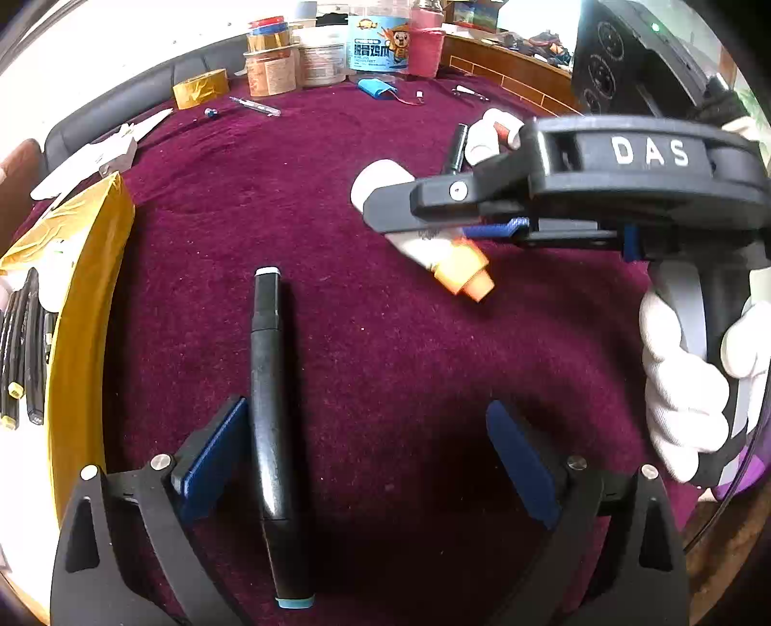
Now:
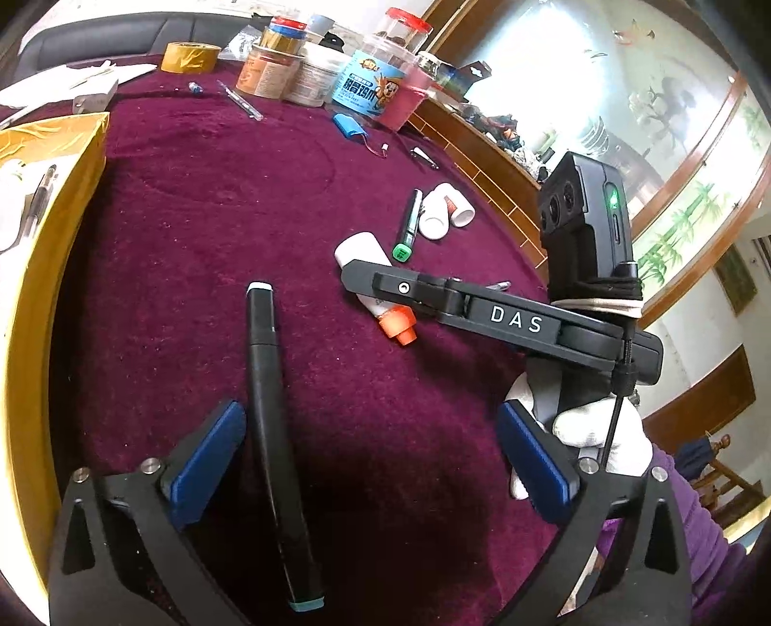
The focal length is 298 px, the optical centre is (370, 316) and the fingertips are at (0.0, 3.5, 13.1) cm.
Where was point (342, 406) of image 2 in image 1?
[367, 384]
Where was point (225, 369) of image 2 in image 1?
[238, 361]
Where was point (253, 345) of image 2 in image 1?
[253, 333]
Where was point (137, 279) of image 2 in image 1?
[165, 298]
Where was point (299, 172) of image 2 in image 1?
[322, 147]
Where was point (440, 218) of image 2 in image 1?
[487, 144]
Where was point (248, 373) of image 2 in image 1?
[249, 363]
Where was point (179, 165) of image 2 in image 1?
[200, 186]
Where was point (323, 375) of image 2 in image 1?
[344, 351]
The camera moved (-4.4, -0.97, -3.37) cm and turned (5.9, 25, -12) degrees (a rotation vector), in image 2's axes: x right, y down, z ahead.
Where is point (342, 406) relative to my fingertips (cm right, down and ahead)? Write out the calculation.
Match in image 1: (367, 384)
Lens distortion: small
Corrected for the turn = (367, 384) rotated by (-5.9, -25, 12) degrees = (205, 410)
Shift in x = 205 - 342 = -137 px
Pixels from centre = 205 - 370 = -165 px
Depth = (focal length × move right - pixels from centre × move ahead) / shift = (298 × (-4.4) - (-165) × (-3.37)) / (-137) = (-1311.2 - 556.05) / (-137) = -1867.25 / (-137) = 13.6 cm
Right of the camera ≈ -1.3 cm
Down from the camera ≈ 4.3 cm
From the fingertips = (right, down, depth) - fingertips = (-1.3, 4.3, 13.6) - (0.0, 3.5, 13.1) = (-1.3, 0.8, 0.5) cm
If I closed now, would that point be between the fingertips? yes
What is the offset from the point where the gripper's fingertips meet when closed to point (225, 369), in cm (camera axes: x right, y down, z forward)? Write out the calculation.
Match in image 1: (238, 361)
Lens distortion: significant, but it mostly cancels in the depth
Corrected for the turn = (238, 361) rotated by (-5.9, -25, 12) degrees = (8, 360)
Shift in x = 8 - 225 = -217 px
Pixels from centre = 8 - 370 = -362 px
Depth = (focal length × move right - pixels from centre × move ahead) / shift = (298 × (-4.4) - (-362) × (-3.37)) / (-217) = (-1311.2 - 1219.94) / (-217) = -2531.14 / (-217) = 11.7 cm
Right of the camera ≈ -6.3 cm
Down from the camera ≈ 2.3 cm
From the fingertips = (right, down, depth) - fingertips = (-6.3, 2.3, 11.7) - (0.0, 3.5, 13.1) = (-6.3, -1.2, -1.4) cm
If I closed now, would that point be between the fingertips? no
